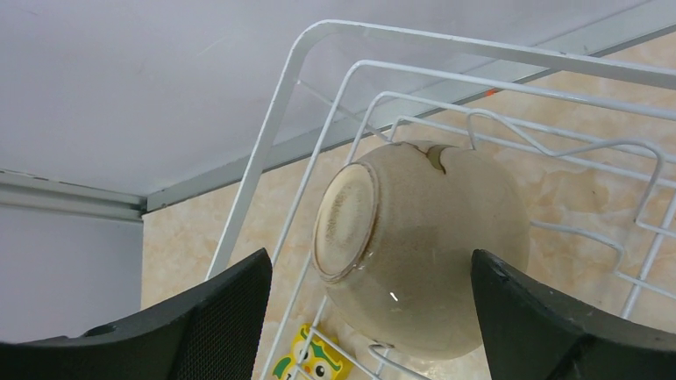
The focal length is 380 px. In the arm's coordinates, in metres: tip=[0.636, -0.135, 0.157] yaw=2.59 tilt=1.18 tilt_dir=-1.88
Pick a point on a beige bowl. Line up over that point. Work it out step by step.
Beige bowl: pixel (423, 205)
Going straight down, the gripper lands at: (371, 260)
Gap right in the image: about 0.019 m
Gap up in the image: about 0.021 m
Image right, in the arm's axes = (cos(yaw), sin(yaw)) = (cos(2.59), sin(2.59)) = (-0.852, 0.524)
Image up, in the arm's axes = (-sin(yaw), cos(yaw)) = (-0.524, -0.852)
Move = gap right * image right + gap up * image up = 0.019 * (-0.852, 0.524) + 0.021 * (-0.524, -0.852) = (-0.027, -0.008) m
Goal = tip + move = (0.636, -0.135) + (-0.027, -0.008) = (0.609, -0.143) m
Distance to move = sqrt((-0.027)^2 + (-0.008)^2) = 0.028 m
Lined up before the move (within 0.02 m)? 0.028 >= 0.02, so no
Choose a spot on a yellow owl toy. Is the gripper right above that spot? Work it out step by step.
Yellow owl toy: pixel (324, 363)
Going straight down, the gripper lands at: (371, 260)
Gap right in the image: about -0.103 m
Gap up in the image: about -0.059 m
Image right, in the arm's axes = (cos(yaw), sin(yaw)) = (cos(2.59), sin(2.59)) = (-0.852, 0.524)
Image up, in the arm's axes = (-sin(yaw), cos(yaw)) = (-0.524, -0.852)
Move = gap right * image right + gap up * image up = -0.103 * (-0.852, 0.524) + (-0.059) * (-0.524, -0.852) = (0.119, -0.004) m
Goal = tip + move = (0.636, -0.135) + (0.119, -0.004) = (0.755, -0.139) m
Distance to move = sqrt(0.119^2 + (-0.004)^2) = 0.119 m
Lined up (within 0.02 m)? 0.119 >= 0.02, so no
